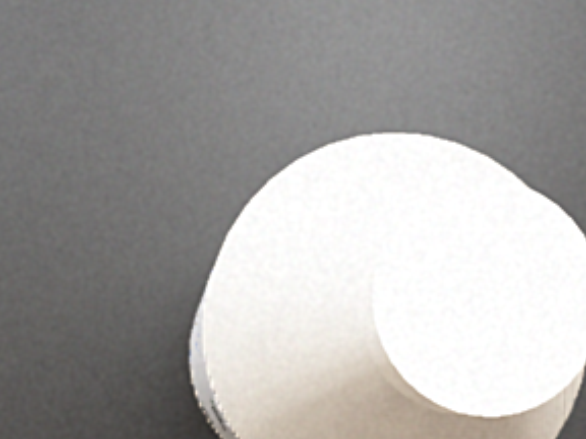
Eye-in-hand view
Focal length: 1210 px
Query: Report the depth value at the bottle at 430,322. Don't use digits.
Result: fifteen centimetres
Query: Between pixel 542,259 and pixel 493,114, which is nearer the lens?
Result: pixel 542,259
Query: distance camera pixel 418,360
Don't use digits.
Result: fifteen centimetres
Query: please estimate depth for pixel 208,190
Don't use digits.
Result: thirty-four centimetres
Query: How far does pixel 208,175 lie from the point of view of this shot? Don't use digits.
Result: thirty-four centimetres
